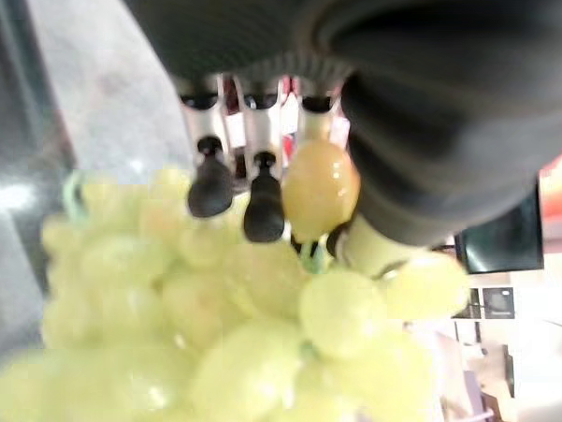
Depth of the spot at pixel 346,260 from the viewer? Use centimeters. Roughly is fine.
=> I'd estimate 10 cm.
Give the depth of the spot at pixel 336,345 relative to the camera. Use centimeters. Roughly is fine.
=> Roughly 9 cm from the viewpoint.
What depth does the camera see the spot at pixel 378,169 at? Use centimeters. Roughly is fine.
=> Close to 7 cm.
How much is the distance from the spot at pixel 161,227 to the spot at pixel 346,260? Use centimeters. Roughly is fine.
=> Straight line: 7 cm.
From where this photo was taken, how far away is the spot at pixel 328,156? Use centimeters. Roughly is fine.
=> It's about 12 cm away.
